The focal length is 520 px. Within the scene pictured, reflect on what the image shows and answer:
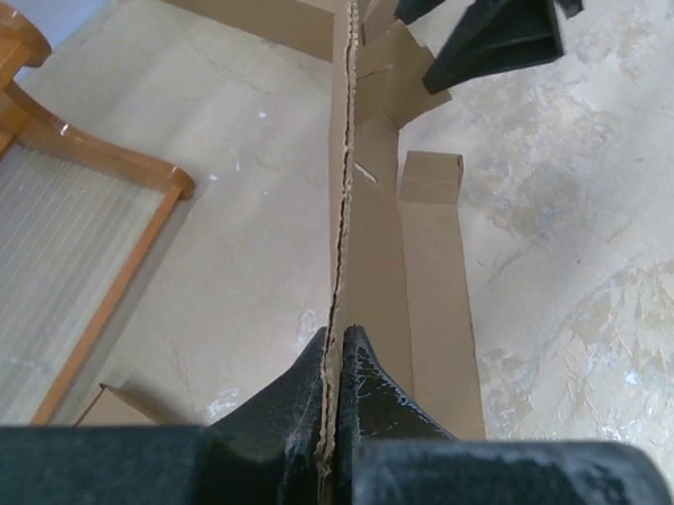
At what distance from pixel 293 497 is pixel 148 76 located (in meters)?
0.50

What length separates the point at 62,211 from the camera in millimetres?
435

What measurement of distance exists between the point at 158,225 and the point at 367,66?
19.2 cm

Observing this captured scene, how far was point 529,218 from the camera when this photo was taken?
387 millimetres

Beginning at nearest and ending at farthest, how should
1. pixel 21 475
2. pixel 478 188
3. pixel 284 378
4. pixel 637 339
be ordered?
pixel 21 475
pixel 284 378
pixel 637 339
pixel 478 188

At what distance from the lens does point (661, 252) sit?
14.34 inches

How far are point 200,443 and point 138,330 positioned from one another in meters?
0.38

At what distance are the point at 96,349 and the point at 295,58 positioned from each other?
29.7 cm

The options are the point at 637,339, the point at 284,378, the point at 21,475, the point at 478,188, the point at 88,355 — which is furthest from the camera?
the point at 478,188

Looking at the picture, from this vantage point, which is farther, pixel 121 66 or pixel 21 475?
pixel 121 66

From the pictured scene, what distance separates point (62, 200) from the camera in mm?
439

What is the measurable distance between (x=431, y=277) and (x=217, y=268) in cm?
16.1

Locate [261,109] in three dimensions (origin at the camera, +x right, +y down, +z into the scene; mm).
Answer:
(-65, -125, 456)

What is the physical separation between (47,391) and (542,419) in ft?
1.13

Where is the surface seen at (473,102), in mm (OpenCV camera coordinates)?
(117, -128, 435)

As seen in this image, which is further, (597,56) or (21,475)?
(597,56)

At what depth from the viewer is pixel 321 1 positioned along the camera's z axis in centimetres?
41.5

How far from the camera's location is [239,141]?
0.45m

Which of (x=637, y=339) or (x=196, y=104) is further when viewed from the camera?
(x=196, y=104)

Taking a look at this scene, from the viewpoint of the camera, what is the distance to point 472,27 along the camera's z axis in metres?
0.26

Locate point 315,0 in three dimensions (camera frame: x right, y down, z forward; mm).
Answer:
(-17, -203, 417)

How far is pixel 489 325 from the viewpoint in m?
0.36

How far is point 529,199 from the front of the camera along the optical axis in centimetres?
39.3
